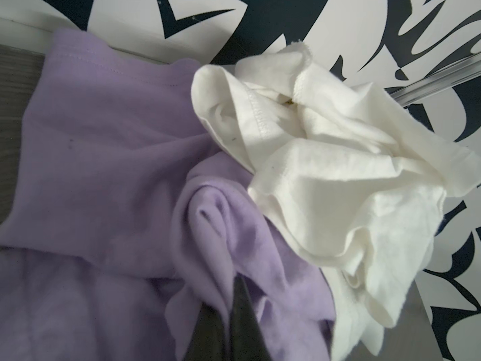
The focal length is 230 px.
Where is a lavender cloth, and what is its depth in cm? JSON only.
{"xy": [136, 225], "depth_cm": 13.0}
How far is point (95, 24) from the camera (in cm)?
18.0
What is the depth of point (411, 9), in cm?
28.2
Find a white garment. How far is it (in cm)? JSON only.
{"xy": [356, 176], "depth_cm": 14.9}
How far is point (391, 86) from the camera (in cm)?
52.1
